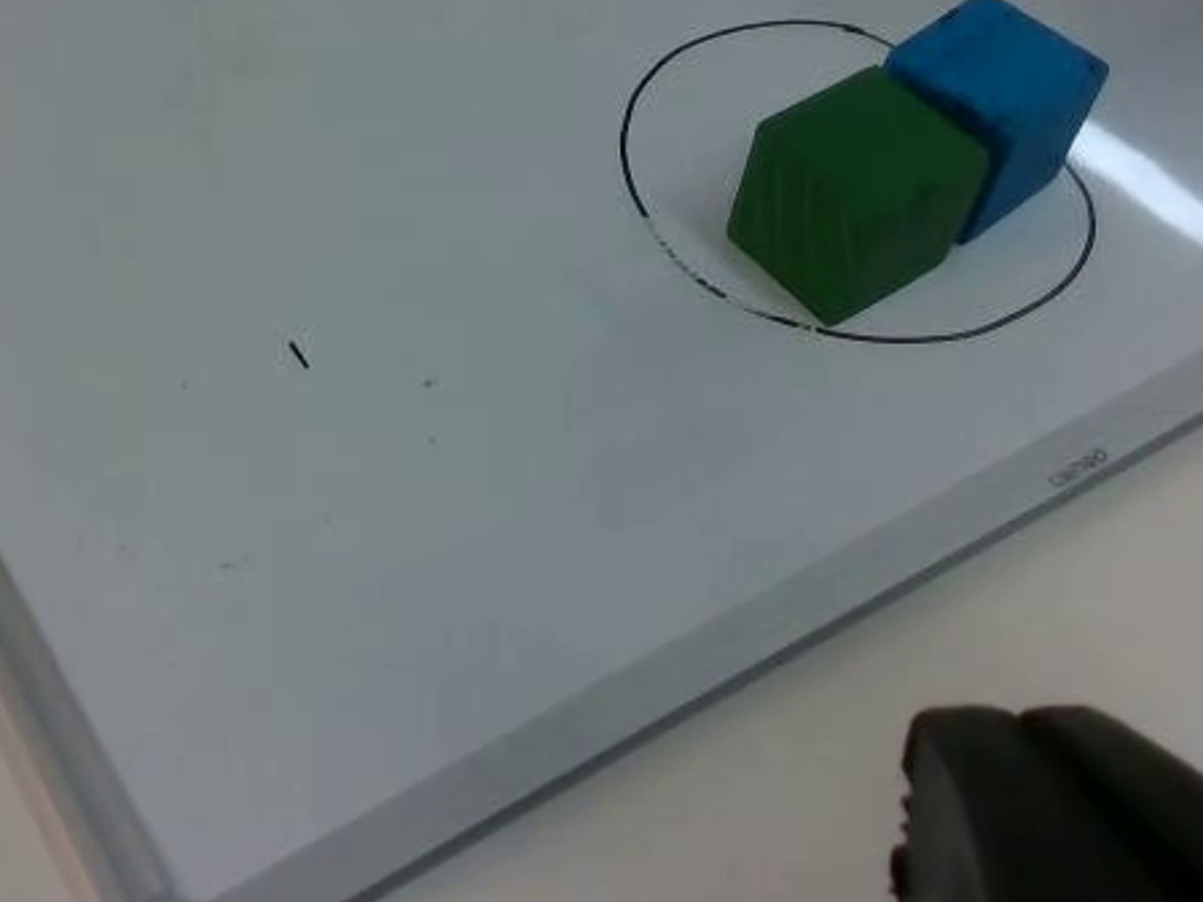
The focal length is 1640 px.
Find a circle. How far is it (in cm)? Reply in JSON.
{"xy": [1005, 277], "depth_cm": 52.6}
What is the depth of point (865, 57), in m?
0.597
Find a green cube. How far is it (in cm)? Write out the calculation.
Position in the image: (860, 183)
Edges: (774, 278), (928, 107)
Apparent span = √((928 − 774)² + (278 − 107)²) = 230 px
Real span ≈ 6.8 cm
Depth = focal length × real span ÷ apparent span = 1640 × 6.8 ÷ 230 = 48.5 cm
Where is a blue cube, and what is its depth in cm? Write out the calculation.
Position in the image: (997, 71)
Edges: (942, 16), (1051, 179)
Apparent span = √((1051 − 942)² + (179 − 16)²) = 196 px
Real span ≈ 6.5 cm
Depth = focal length × real span ÷ apparent span = 1640 × 6.5 ÷ 196 = 54.4 cm
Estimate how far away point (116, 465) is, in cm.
47.6
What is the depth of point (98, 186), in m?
0.552
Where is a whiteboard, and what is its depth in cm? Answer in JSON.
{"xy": [353, 481], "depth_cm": 47.3}
